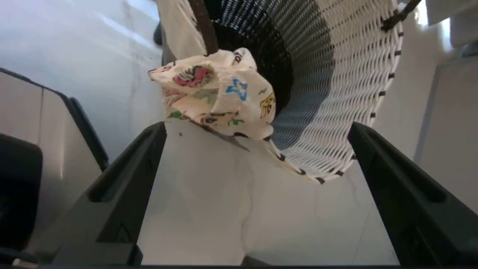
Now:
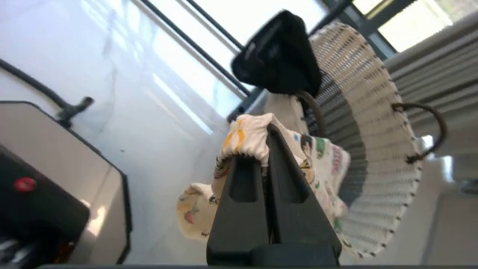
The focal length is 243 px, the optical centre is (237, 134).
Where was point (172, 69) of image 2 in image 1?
out of view
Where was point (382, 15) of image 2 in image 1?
out of view
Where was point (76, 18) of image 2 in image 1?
out of view
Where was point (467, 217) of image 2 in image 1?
[467, 85]
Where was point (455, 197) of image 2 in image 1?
[454, 66]
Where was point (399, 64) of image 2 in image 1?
out of view
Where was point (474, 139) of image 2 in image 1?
out of view
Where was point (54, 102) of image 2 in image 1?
out of view
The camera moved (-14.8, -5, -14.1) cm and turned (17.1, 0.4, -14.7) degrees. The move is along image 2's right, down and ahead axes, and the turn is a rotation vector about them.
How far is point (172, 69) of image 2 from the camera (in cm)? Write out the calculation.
In image 1: out of view, so can't triangulate
Depth ≈ 75.9 cm
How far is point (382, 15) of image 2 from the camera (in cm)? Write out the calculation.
In image 1: out of view, so can't triangulate
Depth ≈ 107.8 cm
